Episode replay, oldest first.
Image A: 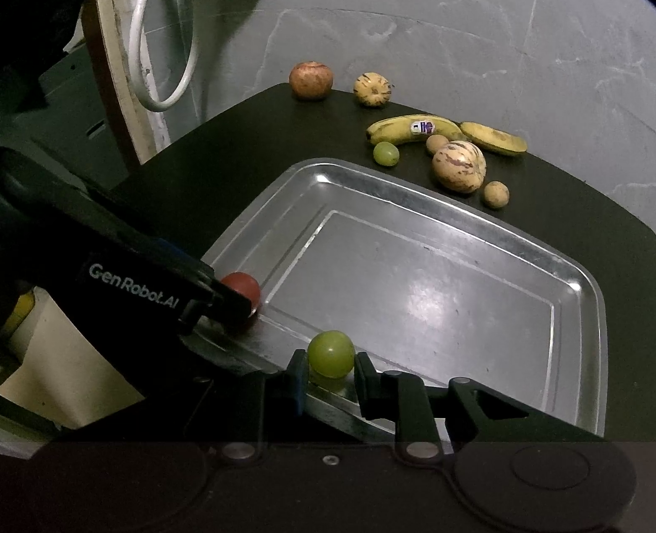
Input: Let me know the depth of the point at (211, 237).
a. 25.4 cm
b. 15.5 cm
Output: a
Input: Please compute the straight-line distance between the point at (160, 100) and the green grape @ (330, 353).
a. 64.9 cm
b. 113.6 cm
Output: a
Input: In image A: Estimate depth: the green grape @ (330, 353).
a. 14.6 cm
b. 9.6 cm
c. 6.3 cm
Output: a
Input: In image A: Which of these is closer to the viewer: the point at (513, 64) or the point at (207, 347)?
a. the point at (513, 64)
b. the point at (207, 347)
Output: b
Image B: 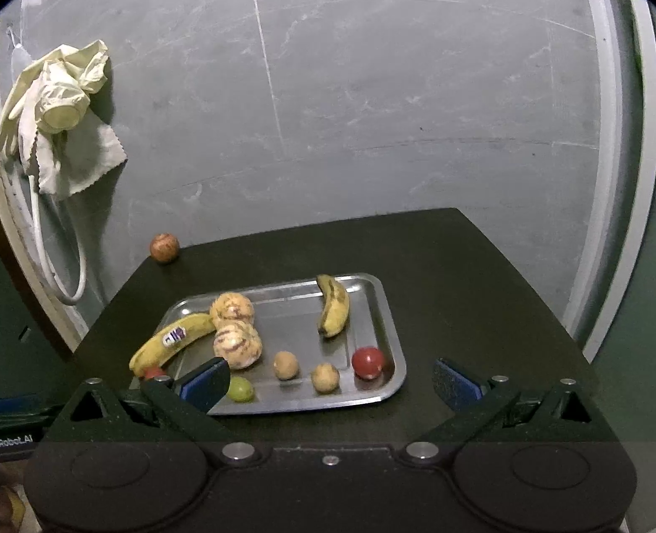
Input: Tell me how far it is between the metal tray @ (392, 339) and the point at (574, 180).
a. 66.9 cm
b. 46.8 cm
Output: a
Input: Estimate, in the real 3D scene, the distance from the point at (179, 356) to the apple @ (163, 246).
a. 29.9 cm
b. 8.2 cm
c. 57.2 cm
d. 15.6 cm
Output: a
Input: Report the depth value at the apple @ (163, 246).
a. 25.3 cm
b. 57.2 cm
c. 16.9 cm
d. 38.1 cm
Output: b
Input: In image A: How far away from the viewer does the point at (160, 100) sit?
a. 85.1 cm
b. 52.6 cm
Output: b
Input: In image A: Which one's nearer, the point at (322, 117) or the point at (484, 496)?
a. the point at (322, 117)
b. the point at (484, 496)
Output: b
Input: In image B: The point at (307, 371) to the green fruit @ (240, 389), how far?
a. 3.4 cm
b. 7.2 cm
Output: b
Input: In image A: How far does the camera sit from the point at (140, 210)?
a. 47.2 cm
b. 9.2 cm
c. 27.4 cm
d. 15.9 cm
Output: c
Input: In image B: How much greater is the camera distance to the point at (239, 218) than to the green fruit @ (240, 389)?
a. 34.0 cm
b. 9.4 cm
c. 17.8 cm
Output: a
